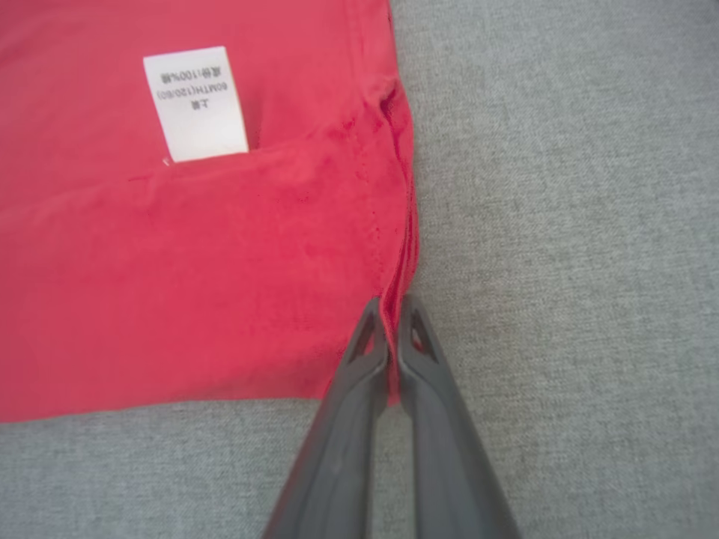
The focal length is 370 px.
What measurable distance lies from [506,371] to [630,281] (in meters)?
0.05

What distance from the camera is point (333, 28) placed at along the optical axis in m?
0.15

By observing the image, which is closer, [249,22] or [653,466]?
[653,466]

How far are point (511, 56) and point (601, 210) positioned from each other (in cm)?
6.8

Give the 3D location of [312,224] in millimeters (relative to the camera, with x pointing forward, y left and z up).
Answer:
(128, 15, 15)

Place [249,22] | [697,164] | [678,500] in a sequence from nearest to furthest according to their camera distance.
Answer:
1. [678,500]
2. [697,164]
3. [249,22]

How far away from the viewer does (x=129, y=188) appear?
14.8 centimetres

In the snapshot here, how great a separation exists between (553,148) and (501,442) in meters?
0.10

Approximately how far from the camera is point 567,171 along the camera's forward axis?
0.372 feet

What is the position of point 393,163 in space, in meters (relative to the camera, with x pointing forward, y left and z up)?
(0.126, -0.012, 0.036)

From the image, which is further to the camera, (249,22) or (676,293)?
(249,22)

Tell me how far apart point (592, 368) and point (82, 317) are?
0.557 ft

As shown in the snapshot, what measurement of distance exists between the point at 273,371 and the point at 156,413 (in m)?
0.04

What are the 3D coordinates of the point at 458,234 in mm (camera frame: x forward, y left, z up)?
(115, -32, 11)

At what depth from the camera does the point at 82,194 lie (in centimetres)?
15.3

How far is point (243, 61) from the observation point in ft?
0.52

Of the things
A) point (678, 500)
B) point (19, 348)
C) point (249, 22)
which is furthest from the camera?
point (249, 22)

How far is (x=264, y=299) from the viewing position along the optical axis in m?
0.12

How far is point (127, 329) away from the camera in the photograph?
13.4cm

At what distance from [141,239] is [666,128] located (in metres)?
0.18

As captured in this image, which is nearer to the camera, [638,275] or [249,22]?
[638,275]

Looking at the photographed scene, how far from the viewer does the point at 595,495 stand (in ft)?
0.28

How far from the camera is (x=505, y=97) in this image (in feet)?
0.42
